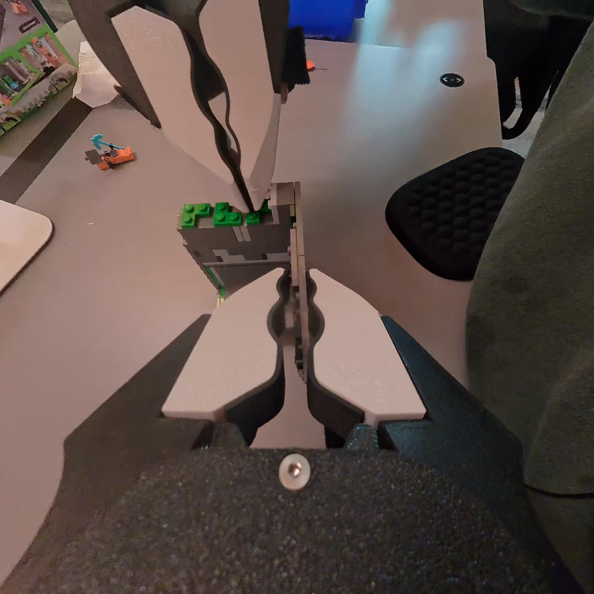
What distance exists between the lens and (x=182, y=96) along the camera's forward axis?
120 millimetres

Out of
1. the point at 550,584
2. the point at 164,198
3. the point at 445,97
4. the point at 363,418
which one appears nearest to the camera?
the point at 550,584

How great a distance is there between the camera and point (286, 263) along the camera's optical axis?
0.190 m

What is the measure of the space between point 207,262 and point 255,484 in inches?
6.29

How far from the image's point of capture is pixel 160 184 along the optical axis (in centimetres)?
32.1

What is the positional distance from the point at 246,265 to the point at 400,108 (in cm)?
34.7

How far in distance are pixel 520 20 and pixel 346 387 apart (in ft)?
3.303

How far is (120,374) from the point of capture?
0.772ft

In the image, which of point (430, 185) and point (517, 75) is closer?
point (430, 185)

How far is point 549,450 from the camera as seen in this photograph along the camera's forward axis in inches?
5.69

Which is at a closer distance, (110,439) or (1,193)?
(110,439)

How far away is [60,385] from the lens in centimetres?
23.3

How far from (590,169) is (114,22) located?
25.6cm

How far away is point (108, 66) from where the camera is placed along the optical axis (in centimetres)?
11.4

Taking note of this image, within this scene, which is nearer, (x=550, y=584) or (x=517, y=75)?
(x=550, y=584)

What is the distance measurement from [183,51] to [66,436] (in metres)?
0.278

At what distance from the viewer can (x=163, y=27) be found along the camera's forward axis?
0.109 metres

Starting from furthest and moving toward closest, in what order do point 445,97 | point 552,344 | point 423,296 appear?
point 445,97
point 423,296
point 552,344

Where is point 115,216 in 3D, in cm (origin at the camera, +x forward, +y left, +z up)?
(30.4, 20.9, 9.4)

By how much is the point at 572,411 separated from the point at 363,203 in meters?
0.243

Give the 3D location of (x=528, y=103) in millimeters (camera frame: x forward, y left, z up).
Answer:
(748, -679, 568)

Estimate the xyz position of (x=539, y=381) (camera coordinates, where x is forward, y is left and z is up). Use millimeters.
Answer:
(161, -149, -52)

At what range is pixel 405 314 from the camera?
0.248m
